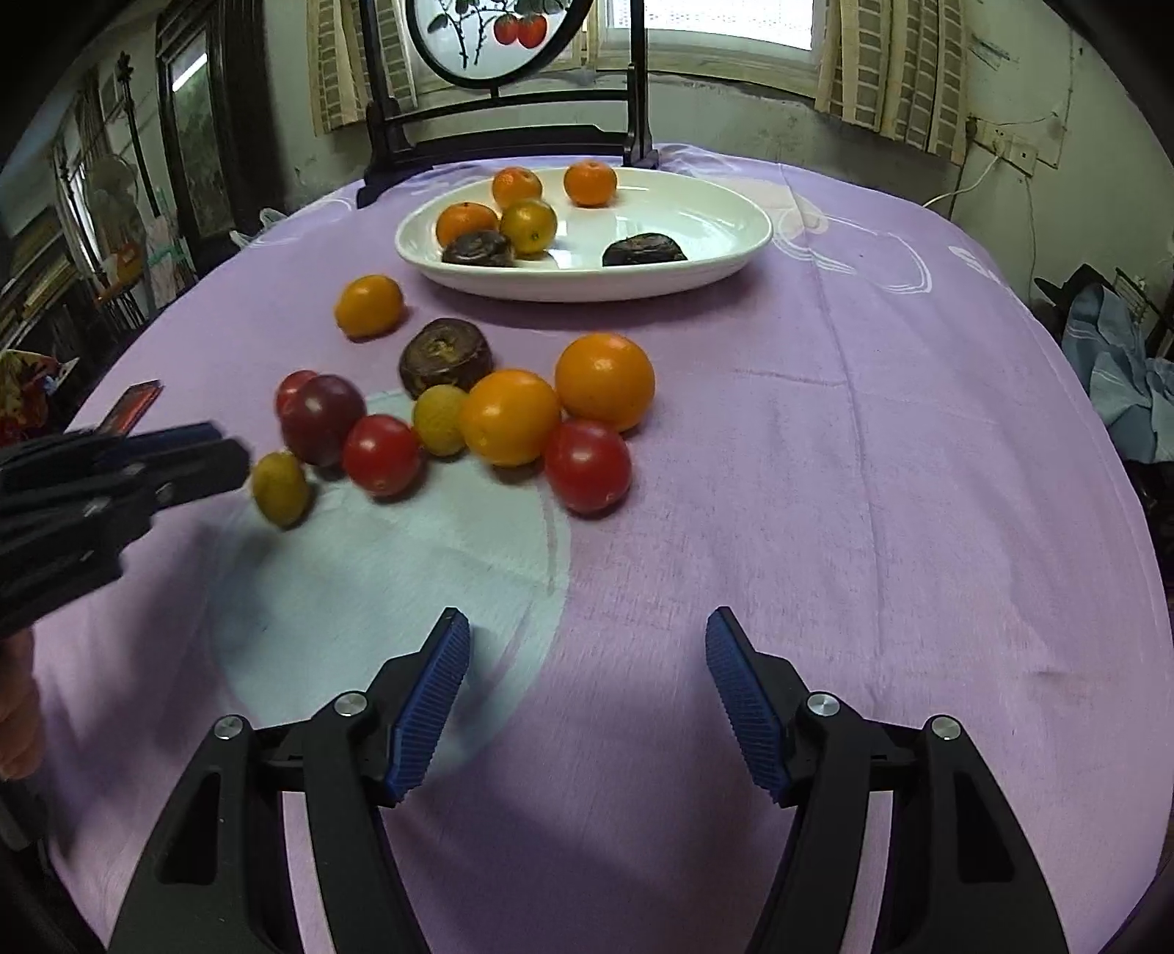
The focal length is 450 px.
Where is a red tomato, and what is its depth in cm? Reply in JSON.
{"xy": [585, 459], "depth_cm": 14.1}
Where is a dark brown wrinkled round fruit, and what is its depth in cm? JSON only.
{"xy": [450, 349], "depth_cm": 18.2}
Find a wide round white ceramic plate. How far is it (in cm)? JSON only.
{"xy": [715, 223], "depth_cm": 29.1}
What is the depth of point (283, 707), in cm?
11.1
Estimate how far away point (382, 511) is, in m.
0.157
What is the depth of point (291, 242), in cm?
36.5
